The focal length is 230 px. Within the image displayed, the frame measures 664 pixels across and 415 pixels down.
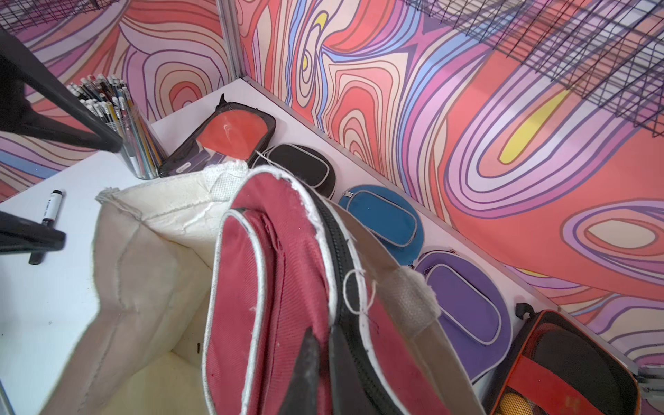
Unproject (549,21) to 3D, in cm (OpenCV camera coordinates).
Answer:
(29.4, -22.2, 29.8)

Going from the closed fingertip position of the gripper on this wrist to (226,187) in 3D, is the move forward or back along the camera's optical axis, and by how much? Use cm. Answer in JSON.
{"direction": "forward", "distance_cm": 11.4}

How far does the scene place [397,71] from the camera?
46.4 cm

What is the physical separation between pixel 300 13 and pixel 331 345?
638 mm

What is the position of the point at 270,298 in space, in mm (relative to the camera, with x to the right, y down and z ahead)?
(-26, 45, 121)

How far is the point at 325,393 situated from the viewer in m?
0.069

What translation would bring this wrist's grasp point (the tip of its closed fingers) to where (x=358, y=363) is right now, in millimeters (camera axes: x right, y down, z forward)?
(12, -1, -17)

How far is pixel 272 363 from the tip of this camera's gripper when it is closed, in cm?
3.6

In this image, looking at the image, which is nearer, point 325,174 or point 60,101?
point 60,101

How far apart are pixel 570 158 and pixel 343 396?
50.7cm

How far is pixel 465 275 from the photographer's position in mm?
478

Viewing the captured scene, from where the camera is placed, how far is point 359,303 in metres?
0.086

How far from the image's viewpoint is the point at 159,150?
514 mm

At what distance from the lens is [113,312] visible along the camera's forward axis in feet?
0.569

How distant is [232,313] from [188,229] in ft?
0.352

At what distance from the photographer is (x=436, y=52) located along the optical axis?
1.326 feet

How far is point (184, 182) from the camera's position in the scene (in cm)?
20.1

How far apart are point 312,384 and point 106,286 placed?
186 mm

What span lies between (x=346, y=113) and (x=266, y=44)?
29.4cm

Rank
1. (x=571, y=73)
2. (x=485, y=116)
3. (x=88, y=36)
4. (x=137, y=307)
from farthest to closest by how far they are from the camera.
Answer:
(x=88, y=36), (x=485, y=116), (x=571, y=73), (x=137, y=307)

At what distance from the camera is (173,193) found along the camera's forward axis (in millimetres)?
203

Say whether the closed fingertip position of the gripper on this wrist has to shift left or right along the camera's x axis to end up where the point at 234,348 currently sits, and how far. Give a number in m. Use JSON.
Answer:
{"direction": "left", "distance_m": 0.056}

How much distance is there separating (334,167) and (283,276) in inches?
19.90

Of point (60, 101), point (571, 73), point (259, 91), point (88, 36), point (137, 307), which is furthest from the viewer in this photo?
point (259, 91)

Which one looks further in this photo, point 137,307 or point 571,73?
point 571,73

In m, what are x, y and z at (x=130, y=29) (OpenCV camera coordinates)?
(-0.426, -0.372, 0.520)
